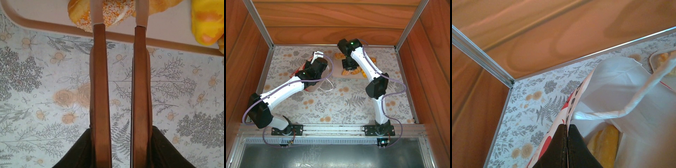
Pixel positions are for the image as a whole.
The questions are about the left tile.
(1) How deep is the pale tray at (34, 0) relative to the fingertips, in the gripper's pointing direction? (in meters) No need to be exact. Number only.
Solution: 0.16
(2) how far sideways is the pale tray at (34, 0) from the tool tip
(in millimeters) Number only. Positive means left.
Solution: +108
